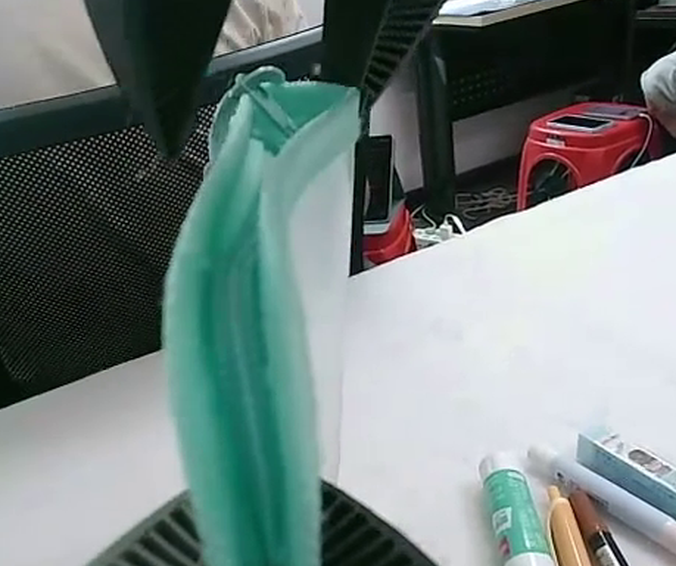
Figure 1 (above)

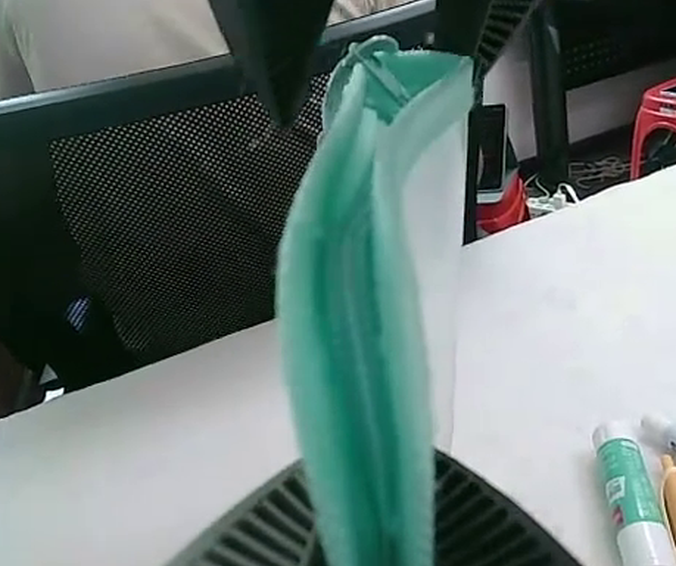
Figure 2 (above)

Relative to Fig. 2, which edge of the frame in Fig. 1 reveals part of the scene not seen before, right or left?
Right
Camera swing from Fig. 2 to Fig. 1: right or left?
Right
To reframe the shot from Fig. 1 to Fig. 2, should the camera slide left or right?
Left
